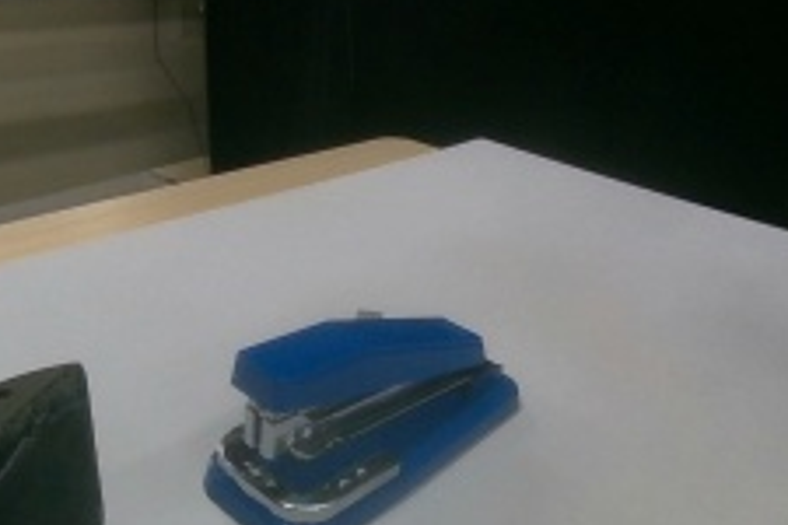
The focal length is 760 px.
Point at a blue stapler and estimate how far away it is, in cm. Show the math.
Location: (376, 390)
Opposite edges: (219, 503), (453, 324)
Size in pixels = √((453 − 219)² + (503 − 324)²) = 295 px
True size ≈ 11.3 cm
Depth = focal length × true size ÷ size in pixels = 760 × 11.3 ÷ 295 = 29.1 cm
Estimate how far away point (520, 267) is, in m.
0.46
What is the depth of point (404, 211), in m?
0.52
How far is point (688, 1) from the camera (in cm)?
80.6
